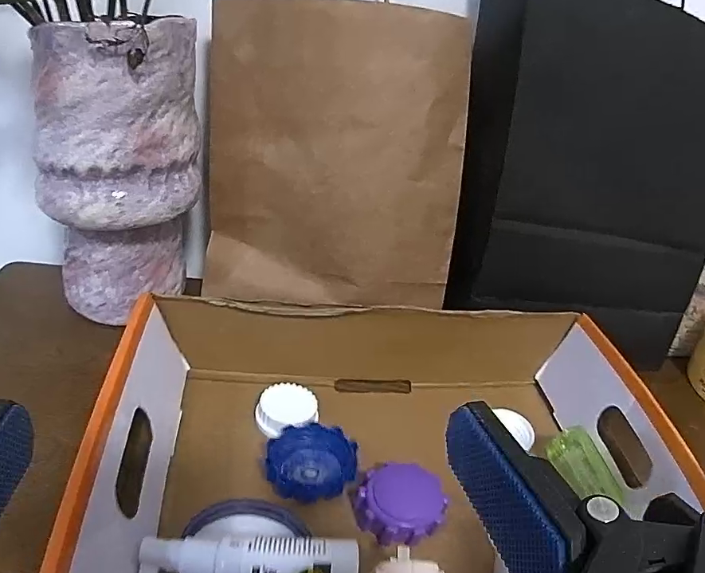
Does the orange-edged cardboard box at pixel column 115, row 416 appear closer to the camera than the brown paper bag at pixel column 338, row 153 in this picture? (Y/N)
Y

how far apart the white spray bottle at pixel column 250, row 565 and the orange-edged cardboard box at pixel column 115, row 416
Around 9.4 centimetres.

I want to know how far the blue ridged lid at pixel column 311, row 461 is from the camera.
26.2 centimetres, roughly.

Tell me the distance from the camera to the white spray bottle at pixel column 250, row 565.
The white spray bottle at pixel column 250, row 565 sits about 18.2 centimetres away.

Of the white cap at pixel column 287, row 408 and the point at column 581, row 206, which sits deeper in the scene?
The point at column 581, row 206 sits farther back.

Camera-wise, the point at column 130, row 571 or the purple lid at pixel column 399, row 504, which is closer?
The point at column 130, row 571, I think.

